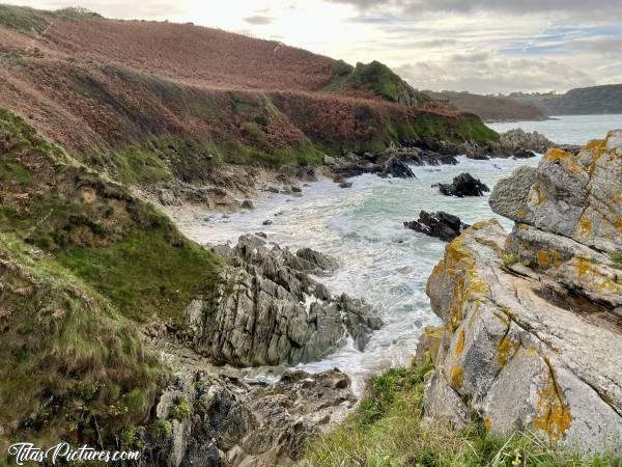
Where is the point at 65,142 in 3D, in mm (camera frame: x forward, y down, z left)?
(28234, -5772, 15602)

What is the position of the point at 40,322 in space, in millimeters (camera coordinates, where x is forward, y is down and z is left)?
(8500, 1698, 5174)

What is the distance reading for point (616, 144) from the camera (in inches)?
334

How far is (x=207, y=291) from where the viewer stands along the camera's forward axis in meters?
15.1

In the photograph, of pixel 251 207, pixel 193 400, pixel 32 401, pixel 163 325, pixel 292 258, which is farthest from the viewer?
pixel 251 207

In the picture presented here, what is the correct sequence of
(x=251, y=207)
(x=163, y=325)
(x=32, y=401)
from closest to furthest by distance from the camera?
1. (x=32, y=401)
2. (x=163, y=325)
3. (x=251, y=207)

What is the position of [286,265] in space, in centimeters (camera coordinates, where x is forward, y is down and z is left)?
(2097, 149, 115)

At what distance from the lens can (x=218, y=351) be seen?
45.4 ft

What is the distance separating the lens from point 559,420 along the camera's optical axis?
16.7 ft

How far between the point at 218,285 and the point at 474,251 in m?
8.72

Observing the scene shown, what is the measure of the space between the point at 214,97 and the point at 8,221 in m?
41.3

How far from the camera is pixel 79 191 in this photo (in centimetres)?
1575

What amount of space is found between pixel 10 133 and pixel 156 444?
1404 centimetres

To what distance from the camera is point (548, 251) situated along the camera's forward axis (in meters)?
8.23

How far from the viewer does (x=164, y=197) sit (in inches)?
1266

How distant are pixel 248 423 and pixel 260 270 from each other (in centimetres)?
782

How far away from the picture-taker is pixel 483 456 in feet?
17.2

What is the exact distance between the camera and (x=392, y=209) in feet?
121

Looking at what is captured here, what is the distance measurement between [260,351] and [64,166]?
9746 mm

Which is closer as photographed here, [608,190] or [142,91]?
[608,190]

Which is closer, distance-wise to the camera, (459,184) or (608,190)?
(608,190)

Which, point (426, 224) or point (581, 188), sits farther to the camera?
point (426, 224)

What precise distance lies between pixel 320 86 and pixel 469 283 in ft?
243
